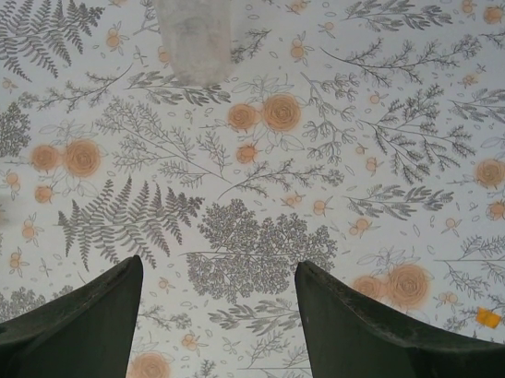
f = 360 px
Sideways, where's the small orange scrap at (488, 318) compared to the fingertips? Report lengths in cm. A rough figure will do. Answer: 27cm right.
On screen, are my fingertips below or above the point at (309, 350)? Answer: Above.
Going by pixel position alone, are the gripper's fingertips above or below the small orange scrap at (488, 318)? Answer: Above.
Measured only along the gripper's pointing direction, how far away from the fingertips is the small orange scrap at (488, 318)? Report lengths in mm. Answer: 80mm.
